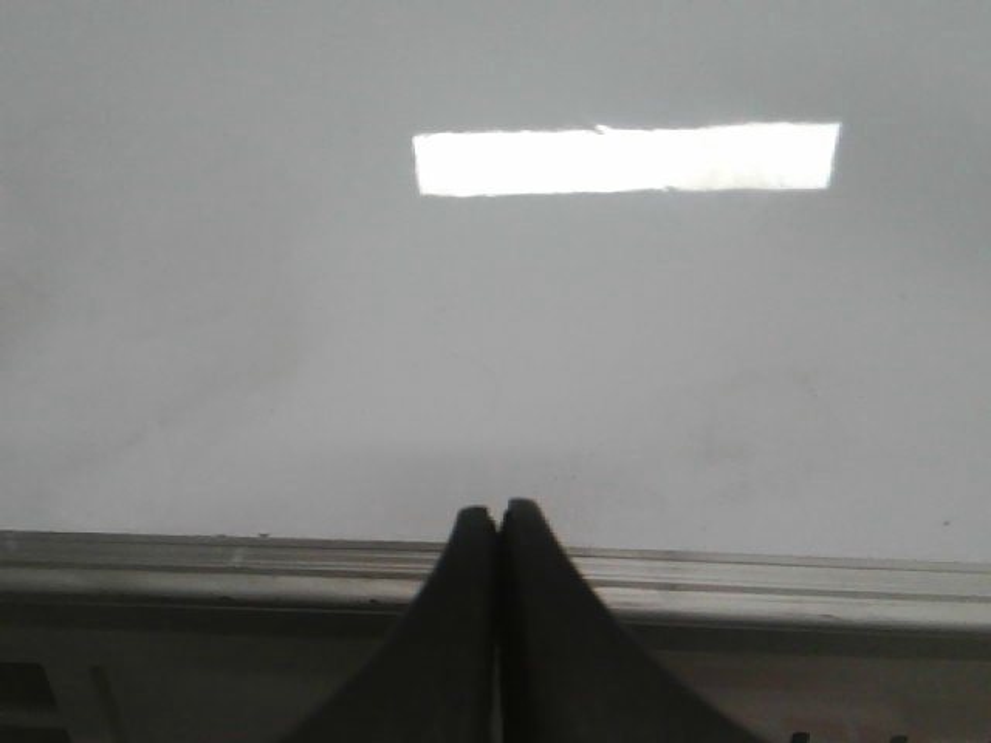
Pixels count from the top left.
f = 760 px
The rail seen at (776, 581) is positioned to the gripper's right.
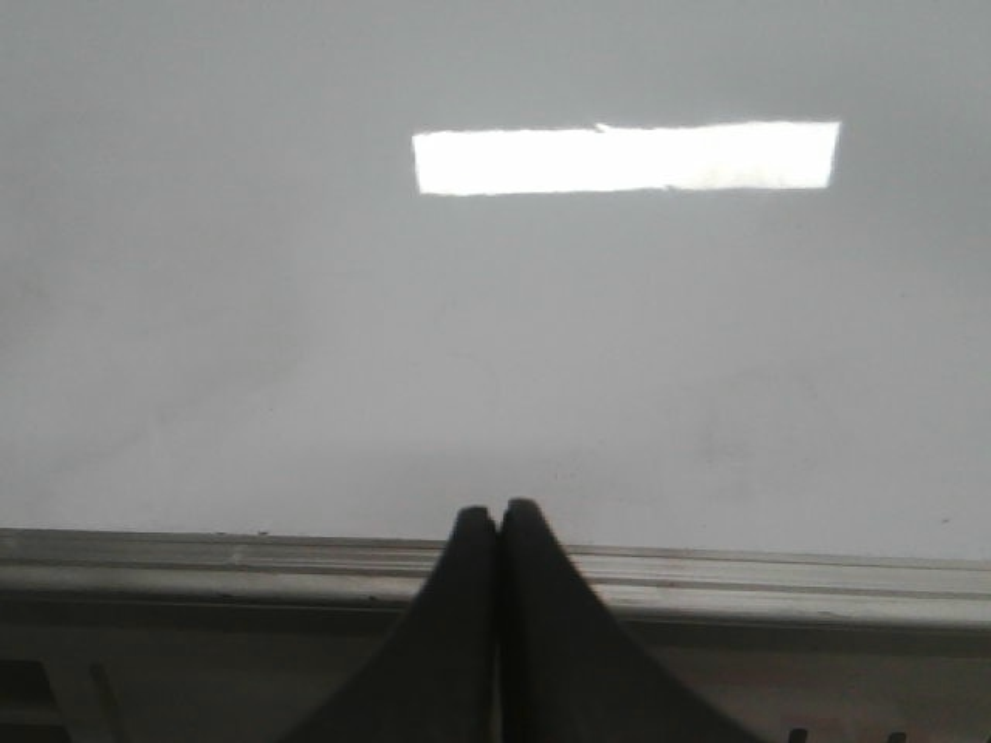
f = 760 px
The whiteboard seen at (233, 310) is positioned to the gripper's left.
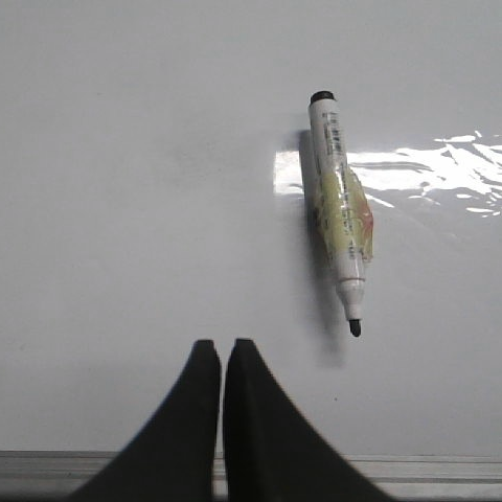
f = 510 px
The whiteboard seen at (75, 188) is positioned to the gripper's left.
